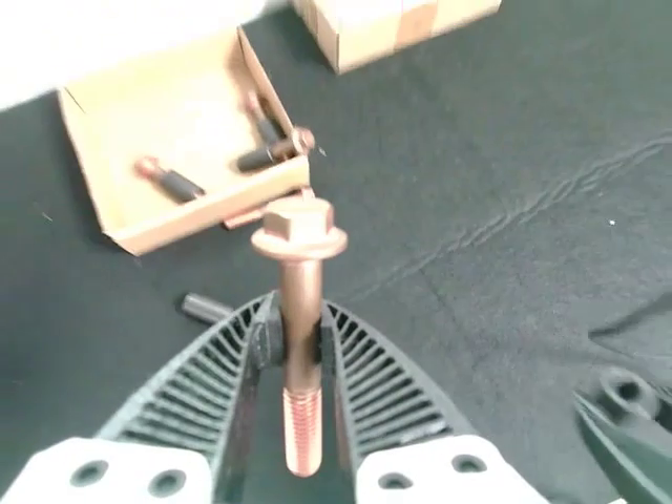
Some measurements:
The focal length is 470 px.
> Less than 290 millimetres from the camera: is that where the copper bolt at 299,273 is? Answer yes or no.
yes
> At what distance from the camera does the cardboard box at 168,116 appear, in mm? Roughly is fine. Say it as you would aloud.
four hundred fifteen millimetres
> Find the distance between the spot at 477,311 and the camera. Give it in mm. Roughly is fine. Say it as you would aloud.
three hundred sixty-five millimetres
> depth from camera for the spot at 76,121
Give it in mm. Roughly is fine. Say it as you would aloud.
three hundred seventy-nine millimetres
> how far apart the cardboard box at 168,116 and the spot at 523,357
Give it in mm. Roughly is fine. Say it as you would aloud.
three hundred fifty-two millimetres
